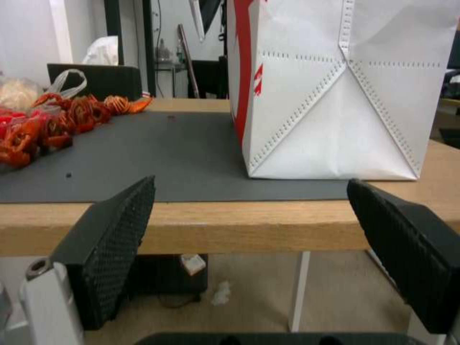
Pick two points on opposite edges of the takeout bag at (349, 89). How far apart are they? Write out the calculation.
Physical size: about 19.4 cm
Edge pixels: (250, 88), (440, 90)
Size in the image = sqrt((440 - 250)^2 + (90 - 88)^2) = 190 px
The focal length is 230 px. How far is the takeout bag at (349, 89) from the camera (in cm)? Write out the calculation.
Depth = focal length * physical size / size in the image = 230 * 19.4 / 190 = 23.5 cm
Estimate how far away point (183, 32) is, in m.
2.62
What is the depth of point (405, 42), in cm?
22.1
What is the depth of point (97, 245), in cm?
7.4
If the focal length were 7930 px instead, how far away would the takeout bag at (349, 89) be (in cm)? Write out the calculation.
Depth = focal length * physical size / size in the image = 7930 * 19.4 / 190 = 809.7 cm
